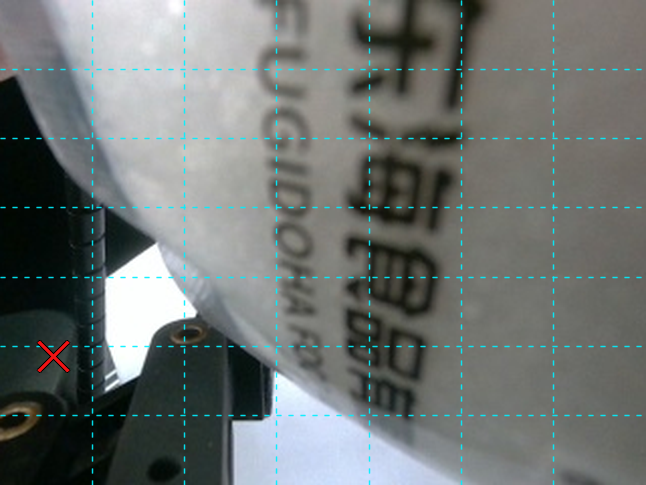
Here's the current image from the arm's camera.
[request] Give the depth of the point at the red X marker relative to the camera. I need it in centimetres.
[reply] 19.1 cm
